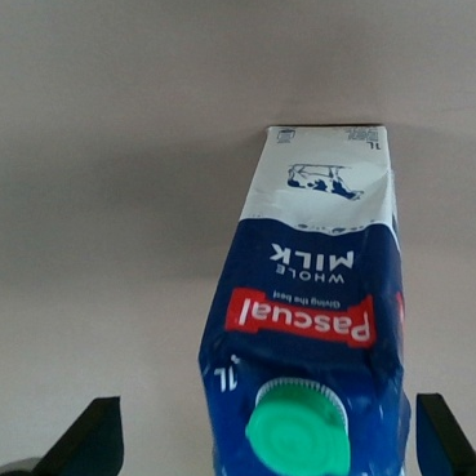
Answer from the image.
displacement to the green cap, fingertip origin, gripper axes -> 0.4 in right, 0.2 in down, 0.2 in back
